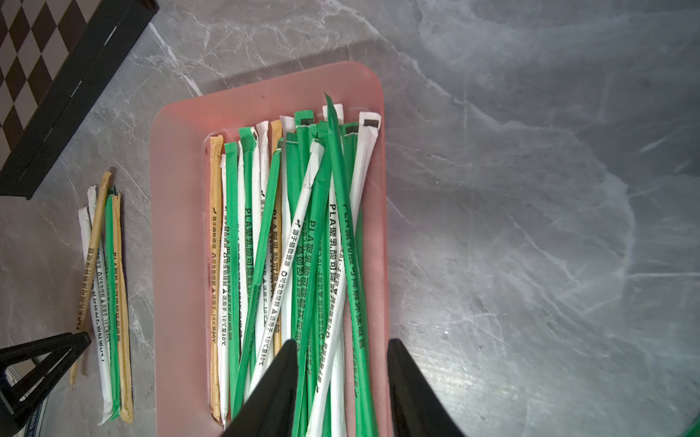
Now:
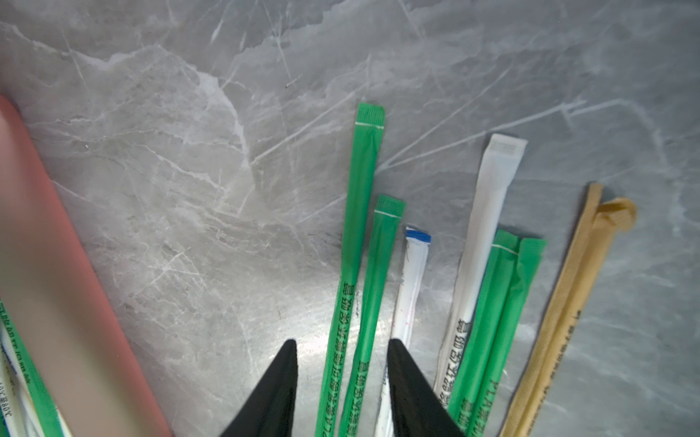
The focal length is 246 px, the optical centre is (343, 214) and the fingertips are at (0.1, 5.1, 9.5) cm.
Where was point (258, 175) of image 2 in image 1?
[631, 290]
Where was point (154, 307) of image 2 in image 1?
[433, 343]
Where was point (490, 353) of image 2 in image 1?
out of view
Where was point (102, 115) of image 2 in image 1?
[469, 165]
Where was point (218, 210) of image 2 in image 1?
[560, 298]
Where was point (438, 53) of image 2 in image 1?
out of view
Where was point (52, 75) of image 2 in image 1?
[434, 113]
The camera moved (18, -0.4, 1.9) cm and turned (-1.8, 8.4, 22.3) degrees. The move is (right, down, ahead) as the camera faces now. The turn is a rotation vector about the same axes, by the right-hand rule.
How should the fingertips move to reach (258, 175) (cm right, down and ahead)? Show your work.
Same point in image 1: (631, 290)
Lens distortion: small
Without the rotation = (631, 290) rotated by (1.8, -8.4, -22.3) degrees = (562, 180)
Parallax in x = 562 - 258 = 304 px
Pixels from centre = 562 - 343 = 219 px
Depth = (focal length * move right - pixels from centre * move ahead) / parallax = (246 * 18 - 219 * 1.9) / 304 = (4428 - 416.1) / 304 = 4011.9 / 304 = 13.2 cm
Right of the camera = (x - centre x) * depth / focal length = (258 - 343) * 13.2 / 246 = -4.6 cm
Down from the camera = (y - centre y) * depth / focal length = (175 - 214) * 13.2 / 246 = -2.1 cm
From the fingertips = (right, down, depth) - fingertips = (-4.6, -2.1, 13.2) - (0.1, 5.1, 9.5) = (-4.7, -7.2, 3.7) cm
Would the fingertips close on that exact spot? no
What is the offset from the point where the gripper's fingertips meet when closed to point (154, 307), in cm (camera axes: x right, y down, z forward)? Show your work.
Same point in image 1: (433, 343)
Lens distortion: small
Without the rotation = (433, 343) rotated by (1.8, -8.4, -22.3) degrees = (431, 293)
Parallax in x = 431 - 154 = 277 px
Pixels from centre = 431 - 343 = 88 px
Depth = (focal length * move right - pixels from centre * move ahead) / parallax = (246 * 18 - 88 * 1.9) / 277 = (4428 - 167.2) / 277 = 4260.8 / 277 = 15.4 cm
Right of the camera ≈ -11.8 cm
Down from the camera ≈ 5.4 cm
From the fingertips = (right, down, depth) - fingertips = (-11.8, 5.4, 15.4) - (0.1, 5.1, 9.5) = (-11.9, 0.3, 5.9) cm
Would the fingertips close on that exact spot? no
